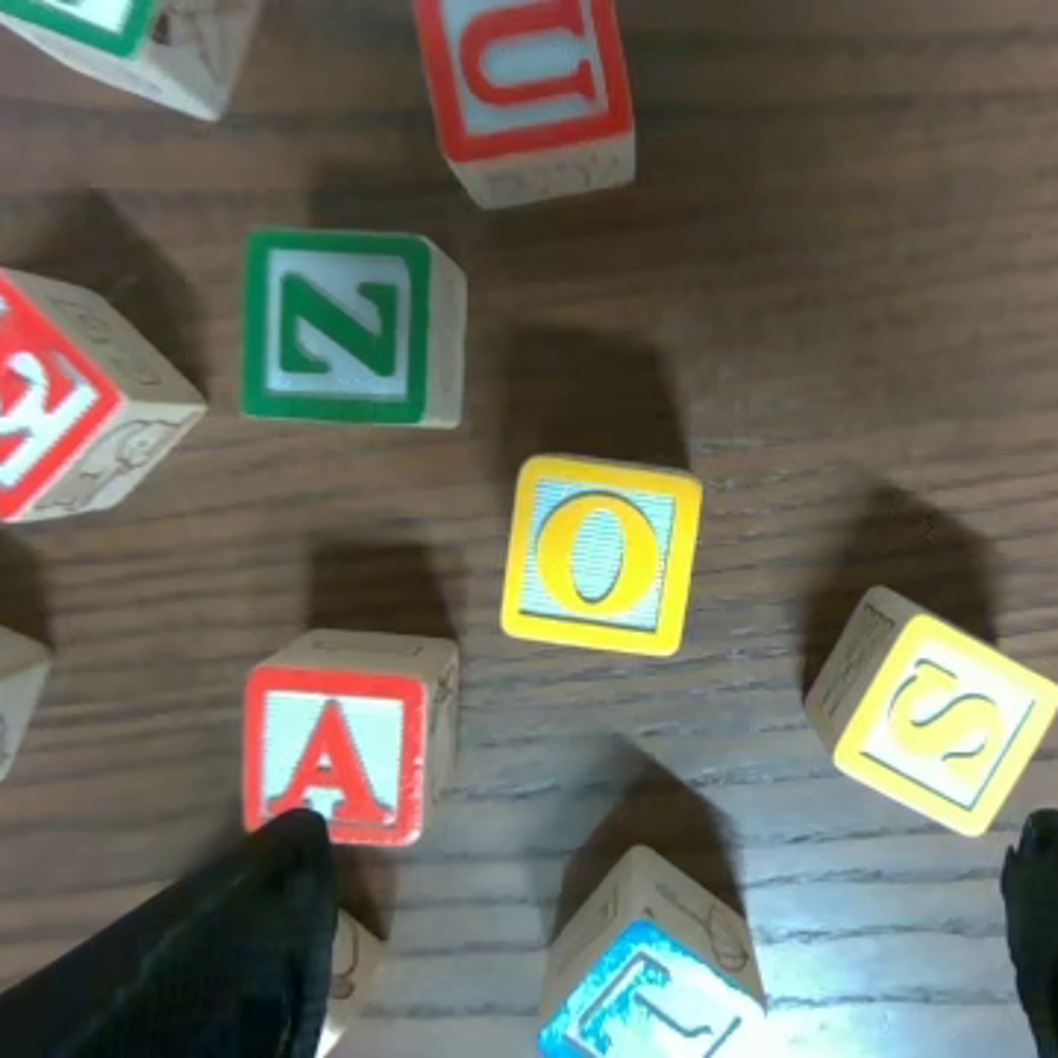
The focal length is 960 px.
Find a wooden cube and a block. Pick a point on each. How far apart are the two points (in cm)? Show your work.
Wooden cube: pixel (650, 974), depth ≈ 16.0 cm
Block: pixel (30, 392), depth ≈ 14.8 cm
Gap in the image plane ≈ 13.7 cm
Depth gap = 16.0 − 14.8 = 1.2 cm
Straight-line distance = √(gap in the image plane² + depth gap²) = √(13.7² + 1.2²) = 13.8 cm
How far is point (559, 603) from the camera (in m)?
0.154
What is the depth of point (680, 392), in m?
0.181
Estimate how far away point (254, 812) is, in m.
0.156
